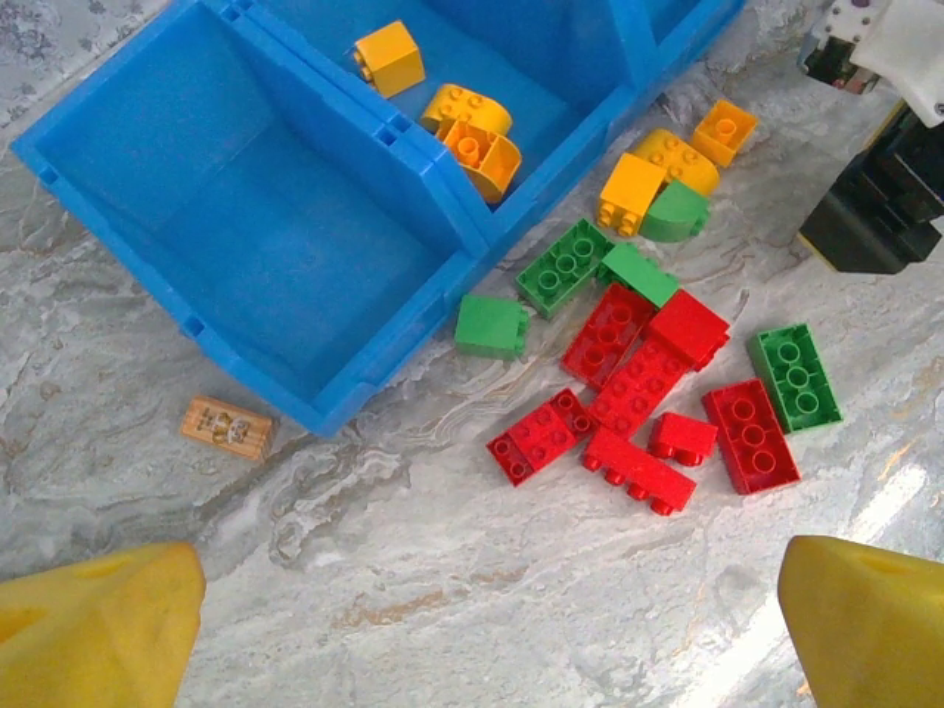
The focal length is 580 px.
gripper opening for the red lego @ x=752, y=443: 0.036 m
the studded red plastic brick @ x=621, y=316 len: 0.064 m
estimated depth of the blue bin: 0.424 m
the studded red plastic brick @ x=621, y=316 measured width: 0.031 m
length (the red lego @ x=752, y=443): 0.064 m
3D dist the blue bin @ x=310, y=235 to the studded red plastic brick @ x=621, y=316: 0.230 m
